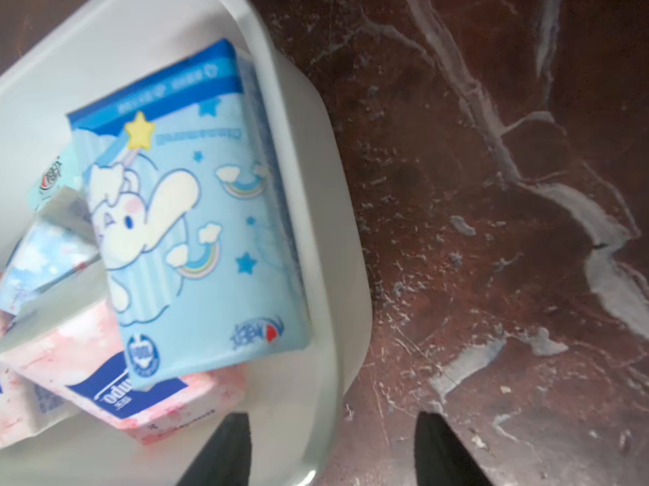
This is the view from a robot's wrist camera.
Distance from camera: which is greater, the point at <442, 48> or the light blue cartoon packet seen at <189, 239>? The point at <442, 48>
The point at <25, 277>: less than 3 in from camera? No
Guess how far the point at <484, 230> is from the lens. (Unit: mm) 135 mm
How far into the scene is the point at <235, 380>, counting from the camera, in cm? 16.0 cm
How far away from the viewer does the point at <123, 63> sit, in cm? 14.7 cm
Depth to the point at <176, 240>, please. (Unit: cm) 9.2 cm
